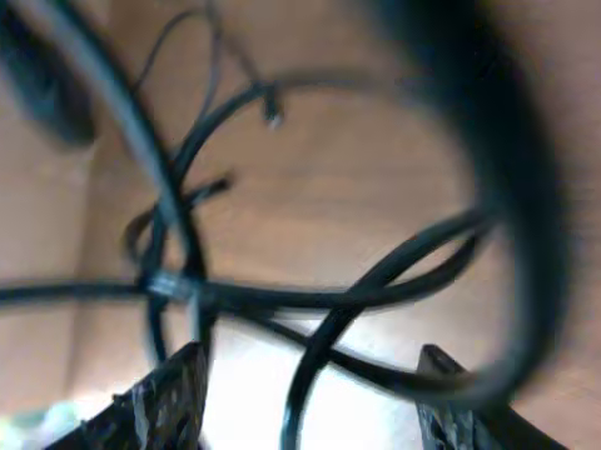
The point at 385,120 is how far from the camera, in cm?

28.7 cm

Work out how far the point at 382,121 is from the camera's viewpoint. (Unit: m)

0.288 m

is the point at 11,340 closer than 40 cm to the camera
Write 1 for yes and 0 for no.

0

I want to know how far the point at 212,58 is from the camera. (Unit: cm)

46.1 cm

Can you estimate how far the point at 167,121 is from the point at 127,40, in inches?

8.9 in

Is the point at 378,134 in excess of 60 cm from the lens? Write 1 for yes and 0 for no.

0

